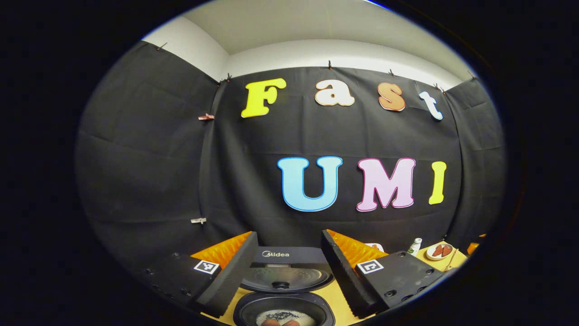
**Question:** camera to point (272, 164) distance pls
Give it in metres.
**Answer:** Looks like 0.775 m.

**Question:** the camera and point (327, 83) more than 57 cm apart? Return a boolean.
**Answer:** True

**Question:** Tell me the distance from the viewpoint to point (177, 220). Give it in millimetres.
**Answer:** About 563 mm.

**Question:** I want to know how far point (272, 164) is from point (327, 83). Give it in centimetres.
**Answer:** It's about 67.3 cm.

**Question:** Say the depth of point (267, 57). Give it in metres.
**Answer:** Somewhere near 0.967 m.

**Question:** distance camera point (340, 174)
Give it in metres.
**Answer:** Estimated at 0.696 m.

